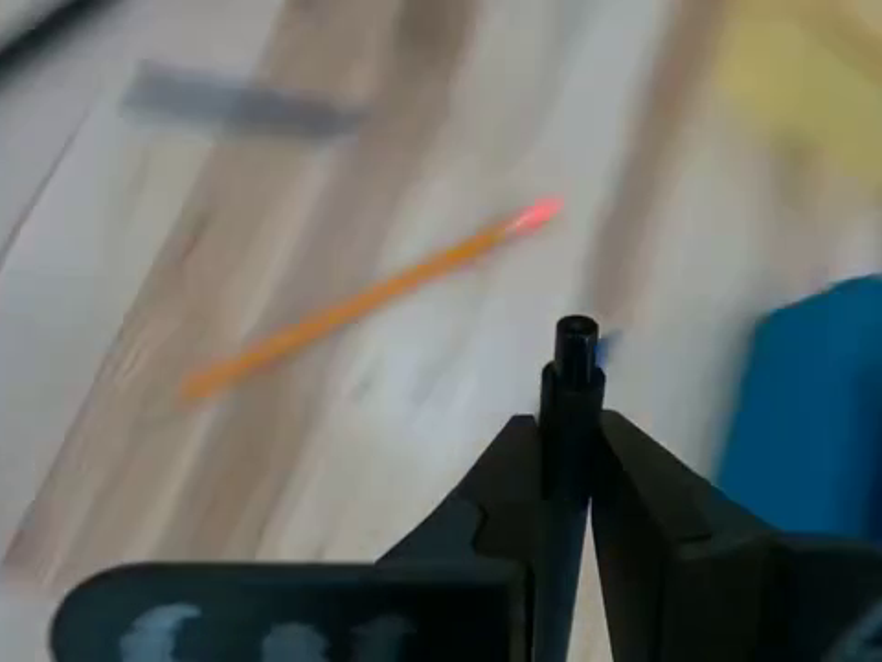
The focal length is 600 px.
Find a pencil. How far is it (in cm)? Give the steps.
Pixel: (375, 295)
Endpoints: (184, 393), (563, 202)
Size in the image = √((563 - 184)² + (393 - 202)²) = 424 px
True size ≈ 18.8 cm
Depth = focal length × true size / size in the image = 600 × 18.8 / 424 = 26.6 cm
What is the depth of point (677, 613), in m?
0.063
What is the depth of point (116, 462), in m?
0.215
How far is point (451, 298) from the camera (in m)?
0.269
